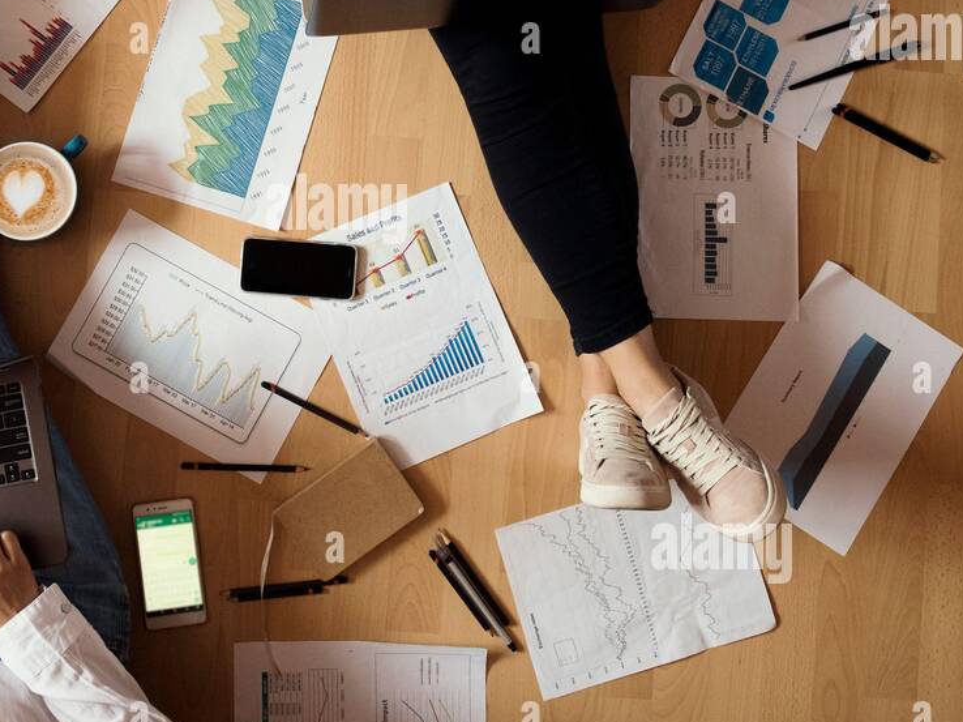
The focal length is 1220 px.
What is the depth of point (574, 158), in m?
1.378
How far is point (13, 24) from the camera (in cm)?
146.8
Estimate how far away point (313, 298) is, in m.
1.448
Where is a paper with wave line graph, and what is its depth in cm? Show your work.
Pixel: (188, 345)
Edge pixels: (86, 283), (296, 413)
Size in pixels = √((296 - 86)² + (413 - 283)²) = 247 px
Real size ≈ 29.1 cm
Depth = focal length × real size / size in pixels = 1220 × 29.1 / 247 = 143.7 cm
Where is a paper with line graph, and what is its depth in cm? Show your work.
Pixel: (426, 333)
Edge pixels: (394, 208), (453, 445)
Size in pixels = √((453 - 394)² + (445 - 208)²) = 244 px
Real size ≈ 29.0 cm
Depth = focal length × real size / size in pixels = 1220 × 29.0 / 244 = 145.0 cm
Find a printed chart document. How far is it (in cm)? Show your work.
Pixel: (840, 401)
Edge pixels: (807, 530), (872, 289)
Size in pixels = √((872 - 807)² + (530 - 289)²) = 250 px
Real size ≈ 30.0 cm
Depth = focal length × real size / size in pixels = 1220 × 30.0 / 250 = 146.4 cm
